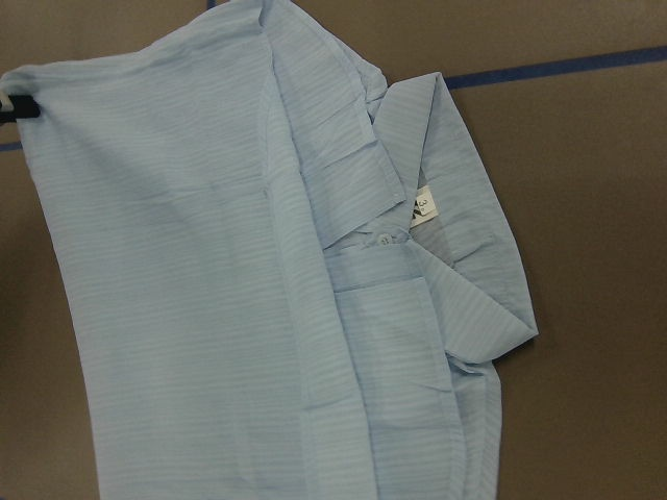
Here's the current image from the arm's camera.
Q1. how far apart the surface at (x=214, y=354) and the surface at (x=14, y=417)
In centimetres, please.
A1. approx. 26.3 cm

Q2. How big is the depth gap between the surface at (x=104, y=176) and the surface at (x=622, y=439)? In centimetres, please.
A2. approx. 19.2 cm

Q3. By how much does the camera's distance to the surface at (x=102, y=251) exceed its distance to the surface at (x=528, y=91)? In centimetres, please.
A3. approx. 14.2 cm

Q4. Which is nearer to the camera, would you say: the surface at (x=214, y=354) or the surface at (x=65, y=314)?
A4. the surface at (x=214, y=354)

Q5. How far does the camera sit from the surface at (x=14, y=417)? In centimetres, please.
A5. approx. 49.8 cm

